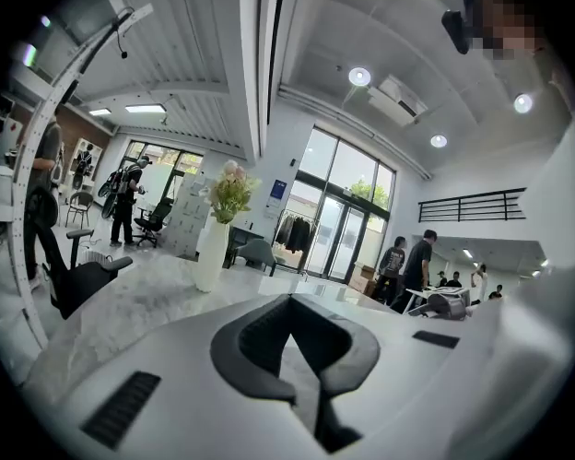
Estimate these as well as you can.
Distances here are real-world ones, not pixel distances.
distance from point (337, 279) to point (404, 128) is roughly 5.84 metres
Along the camera's viewing axis, point (310, 204) is 3.81 metres out.
Point (322, 250) appears at a camera distance of 3.95 metres.
Depth-wise, of point (195, 198) and point (337, 279), the nearer is point (195, 198).
From the lens, point (404, 128) is about 3.44 metres away.
